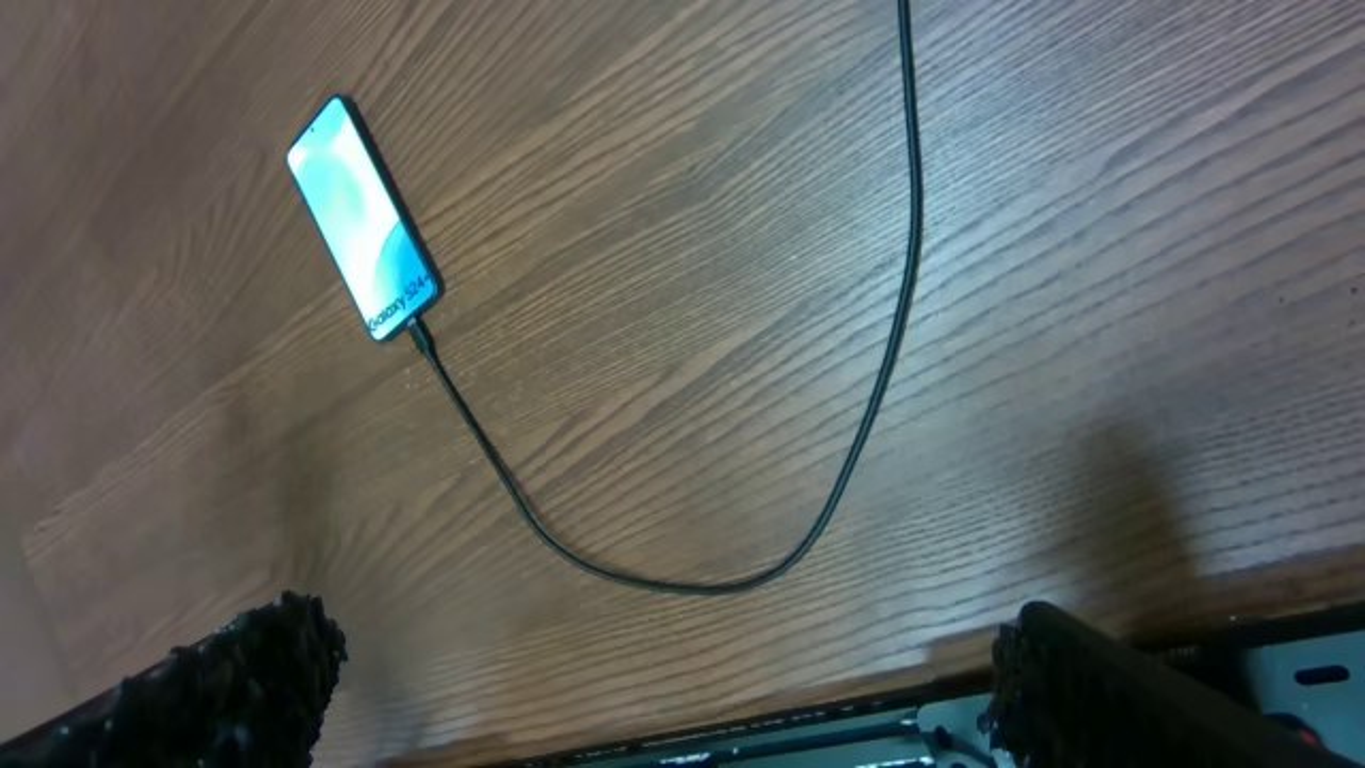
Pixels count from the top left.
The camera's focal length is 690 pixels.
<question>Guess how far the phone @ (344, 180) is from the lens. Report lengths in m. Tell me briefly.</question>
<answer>In this image, the depth of the phone @ (344, 180) is roughly 0.471 meters.</answer>
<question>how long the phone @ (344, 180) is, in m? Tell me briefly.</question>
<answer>Measured along its longest side, the phone @ (344, 180) is about 0.157 meters.</answer>
